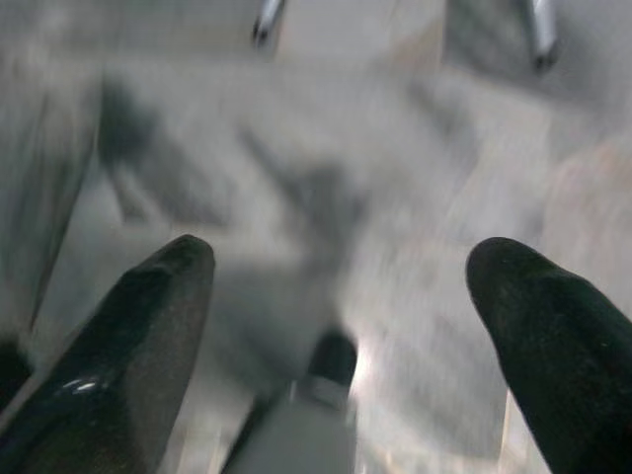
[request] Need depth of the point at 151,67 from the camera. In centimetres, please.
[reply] 79.3 centimetres
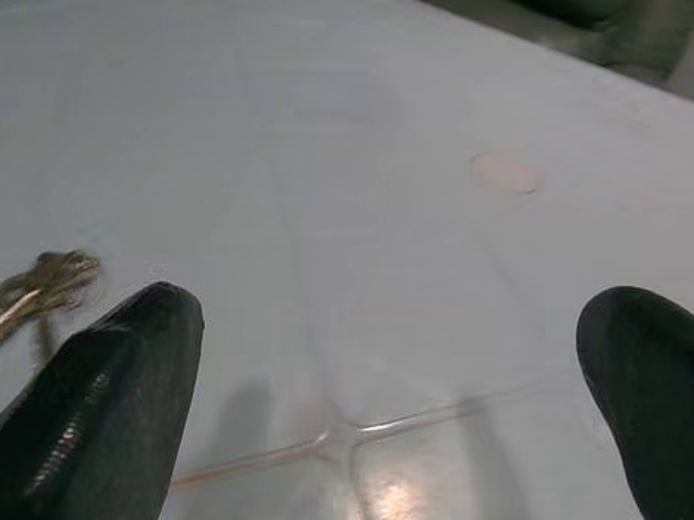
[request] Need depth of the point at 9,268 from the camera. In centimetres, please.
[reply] 22.8 centimetres
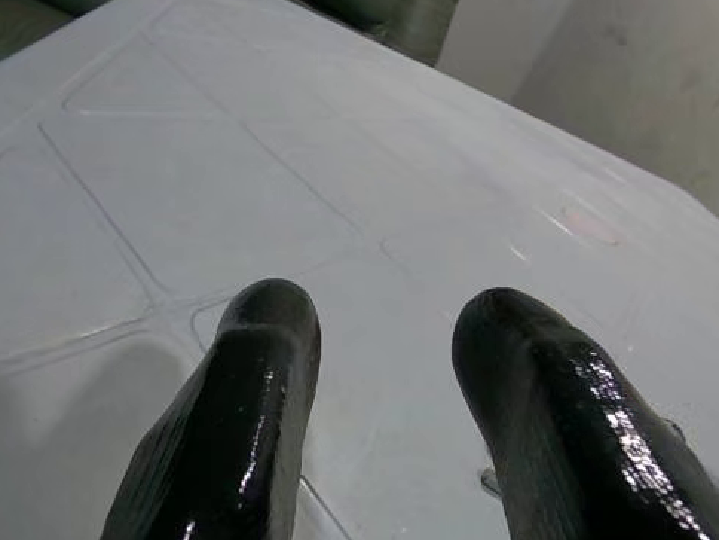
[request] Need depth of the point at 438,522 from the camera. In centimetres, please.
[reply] 15.0 centimetres
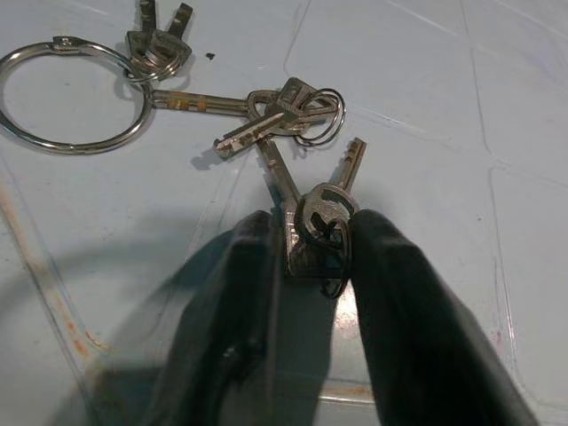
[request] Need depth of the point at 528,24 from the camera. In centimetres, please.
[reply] 29.5 centimetres
